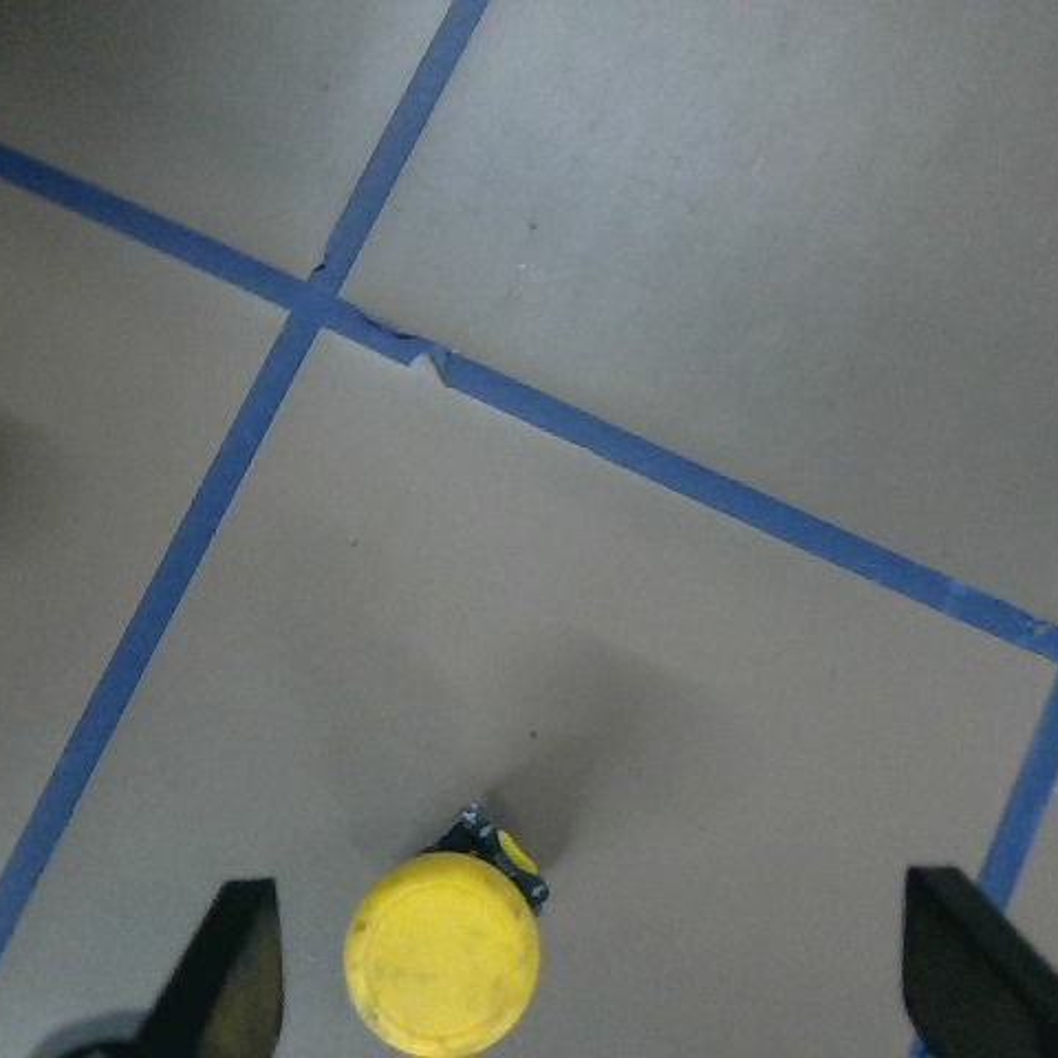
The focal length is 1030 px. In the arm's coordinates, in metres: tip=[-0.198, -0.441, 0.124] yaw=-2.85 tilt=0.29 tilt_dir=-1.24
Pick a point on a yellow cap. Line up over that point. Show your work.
Yellow cap: pixel (444, 935)
Where the gripper would land: (561, 818)
Gap right in the image ~ -0.026 m
Gap up in the image ~ -0.015 m
Image right, in the arm's axes = (cos(yaw), sin(yaw)) = (cos(-2.85), sin(-2.85)) = (-0.958, -0.287)
Image up, in the arm's axes = (-sin(yaw), cos(yaw)) = (0.287, -0.958)
Move = gap right * image right + gap up * image up = -0.026 * (-0.958, -0.287) + (-0.015) * (0.287, -0.958) = (0.021, 0.022) m
New position = tip + move = (-0.198, -0.441) + (0.021, 0.022) = (-0.177, -0.419) m
Distance to move = sqrt(0.021**2 + 0.022**2) = 0.030 m
Lined up before the move (within 0.02 m)? 0.030 >= 0.02, so no
